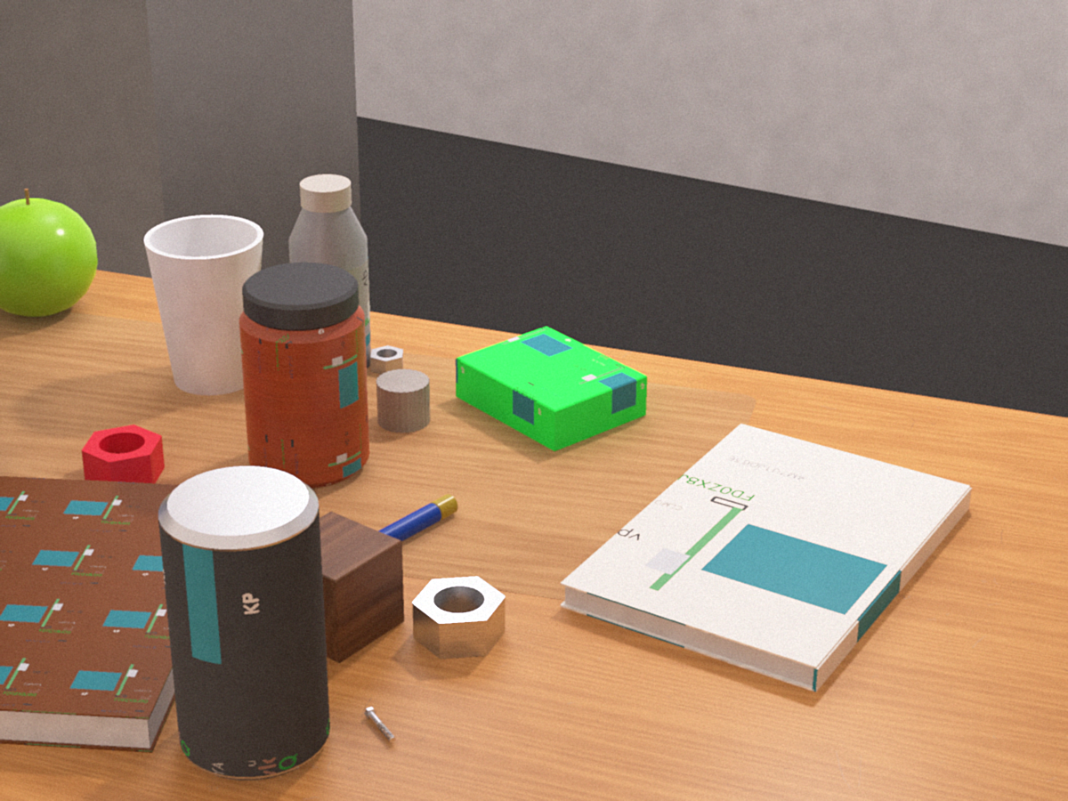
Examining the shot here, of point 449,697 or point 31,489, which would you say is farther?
point 31,489

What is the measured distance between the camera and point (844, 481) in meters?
1.047

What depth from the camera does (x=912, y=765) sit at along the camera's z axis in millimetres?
848

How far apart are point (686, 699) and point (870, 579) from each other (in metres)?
0.126

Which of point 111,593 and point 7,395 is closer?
point 111,593

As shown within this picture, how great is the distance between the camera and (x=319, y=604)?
32.36 inches

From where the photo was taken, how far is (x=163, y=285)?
113.4 centimetres

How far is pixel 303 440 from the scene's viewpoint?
1.045 m

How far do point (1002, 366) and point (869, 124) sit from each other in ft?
2.452

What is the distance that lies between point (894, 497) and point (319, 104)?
1761 millimetres

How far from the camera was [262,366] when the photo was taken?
1.031 meters

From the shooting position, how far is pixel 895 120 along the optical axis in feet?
12.291

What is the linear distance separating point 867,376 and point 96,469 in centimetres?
225.7

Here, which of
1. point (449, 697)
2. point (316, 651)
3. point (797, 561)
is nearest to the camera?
point (316, 651)

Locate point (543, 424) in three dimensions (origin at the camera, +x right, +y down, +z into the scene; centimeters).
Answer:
(0.5, 1.3, 110.4)

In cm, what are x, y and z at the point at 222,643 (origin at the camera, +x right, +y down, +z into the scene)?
(-12.8, 10.0, 80.1)

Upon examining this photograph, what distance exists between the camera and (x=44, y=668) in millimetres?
878

